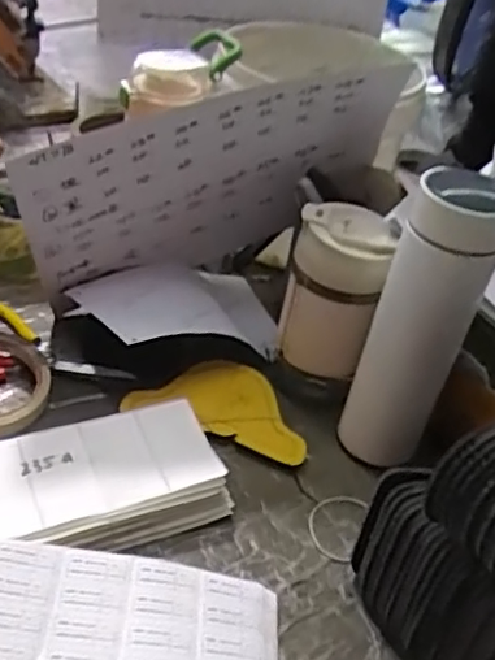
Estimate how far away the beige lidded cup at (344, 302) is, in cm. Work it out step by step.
Edge pixels: (356, 205), (311, 375)
Real size ≈ 14.2 cm
Size in the image = √((356 - 311)² + (375 - 205)²) = 176 px
Focal length ≈ 740 px
Depth = focal length · real size / size in the image = 740 · 14.2 / 176 = 59.7 cm
